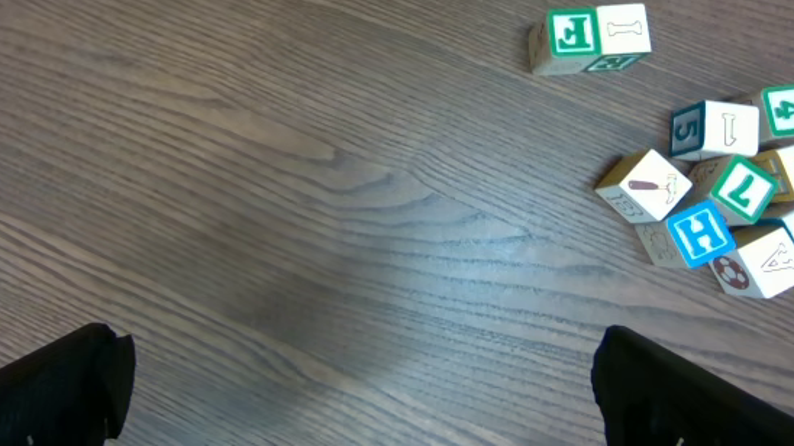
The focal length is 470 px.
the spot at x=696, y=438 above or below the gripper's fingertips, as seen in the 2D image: below
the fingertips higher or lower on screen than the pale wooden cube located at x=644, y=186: lower
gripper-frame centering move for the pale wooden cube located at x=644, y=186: 17.0 cm right and 4.4 cm down
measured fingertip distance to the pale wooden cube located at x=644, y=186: 24.3 cm
